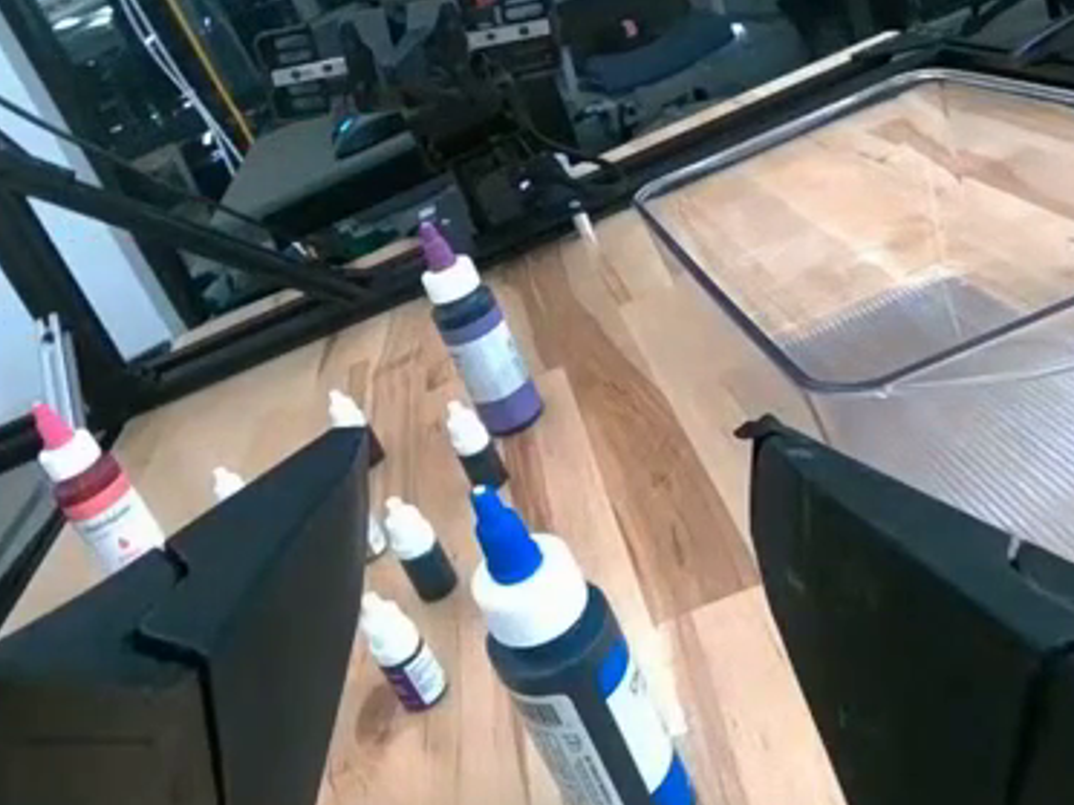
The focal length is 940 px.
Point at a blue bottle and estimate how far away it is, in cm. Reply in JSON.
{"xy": [564, 662], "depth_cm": 23.4}
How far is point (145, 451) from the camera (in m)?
0.642
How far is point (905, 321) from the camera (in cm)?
41.7
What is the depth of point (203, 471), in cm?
56.9
